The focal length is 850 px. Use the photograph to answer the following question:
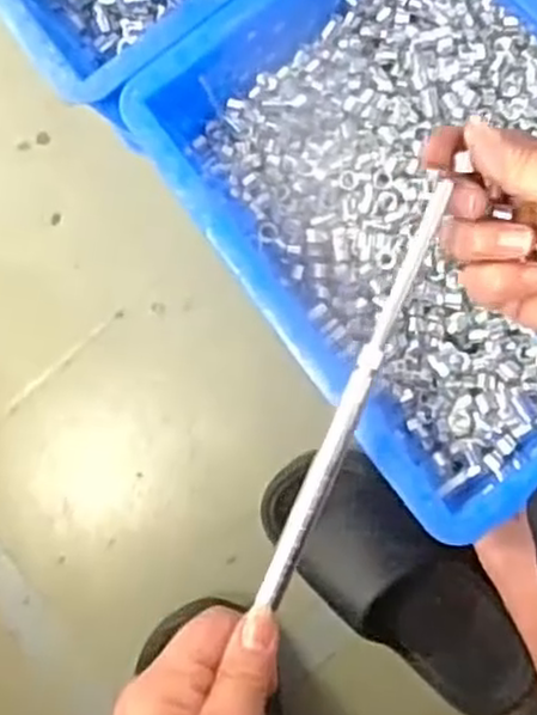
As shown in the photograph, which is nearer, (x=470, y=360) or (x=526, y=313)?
(x=526, y=313)

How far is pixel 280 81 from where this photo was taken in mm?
511

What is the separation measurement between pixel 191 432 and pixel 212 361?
0.066 meters

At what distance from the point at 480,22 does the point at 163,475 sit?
0.490 m

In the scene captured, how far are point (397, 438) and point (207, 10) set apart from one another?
0.263m

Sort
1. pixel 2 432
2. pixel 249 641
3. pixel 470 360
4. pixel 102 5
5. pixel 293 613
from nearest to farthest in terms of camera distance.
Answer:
pixel 249 641, pixel 470 360, pixel 102 5, pixel 293 613, pixel 2 432

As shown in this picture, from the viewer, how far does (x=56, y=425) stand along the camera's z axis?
2.629ft

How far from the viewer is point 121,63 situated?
1.549 ft

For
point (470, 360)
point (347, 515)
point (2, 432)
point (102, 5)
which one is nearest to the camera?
point (470, 360)

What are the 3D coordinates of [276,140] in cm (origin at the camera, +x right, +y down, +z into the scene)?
(0.5, -13.5, 51.7)

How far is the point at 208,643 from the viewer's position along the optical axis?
38.4 centimetres

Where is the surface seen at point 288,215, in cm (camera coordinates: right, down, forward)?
(1.3, -8.7, 51.3)

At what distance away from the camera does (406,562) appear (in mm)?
616

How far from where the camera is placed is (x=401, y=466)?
43.3cm

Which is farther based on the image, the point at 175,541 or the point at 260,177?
the point at 175,541

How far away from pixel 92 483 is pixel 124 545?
0.063 meters

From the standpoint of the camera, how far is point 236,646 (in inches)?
15.05

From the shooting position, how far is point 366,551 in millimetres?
633

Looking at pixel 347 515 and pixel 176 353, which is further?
pixel 176 353

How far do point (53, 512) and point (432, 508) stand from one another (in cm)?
46.7

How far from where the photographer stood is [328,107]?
50.6 centimetres

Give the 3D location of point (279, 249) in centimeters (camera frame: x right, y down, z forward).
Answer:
(0.7, -6.6, 51.3)

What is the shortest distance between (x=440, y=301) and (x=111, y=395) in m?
0.396
